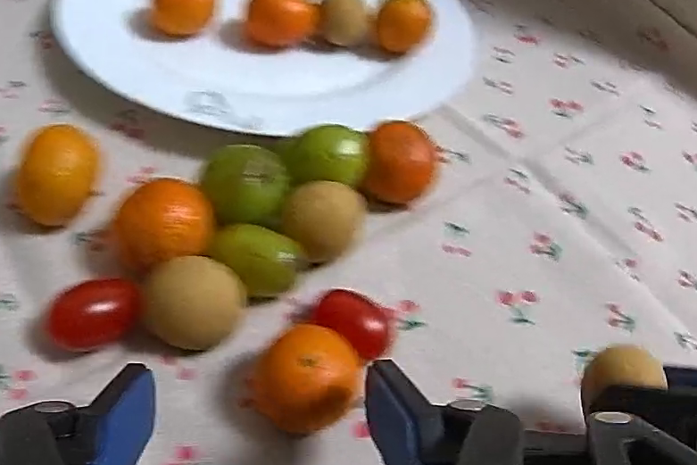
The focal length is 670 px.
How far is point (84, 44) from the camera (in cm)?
27.7
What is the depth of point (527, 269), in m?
0.23
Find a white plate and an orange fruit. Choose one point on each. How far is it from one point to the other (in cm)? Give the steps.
White plate: pixel (264, 83), depth ~ 28.3 cm
Orange fruit: pixel (304, 377), depth ~ 17.2 cm
Difference across the image ~ 10.0 cm
Depth difference = 28.3 - 17.2 = 11.1 cm
Straight-line distance = sqrt(difference across the image**2 + depth difference**2) = sqrt(10.0**2 + 11.1**2) = 14.9 cm
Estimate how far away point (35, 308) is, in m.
0.20
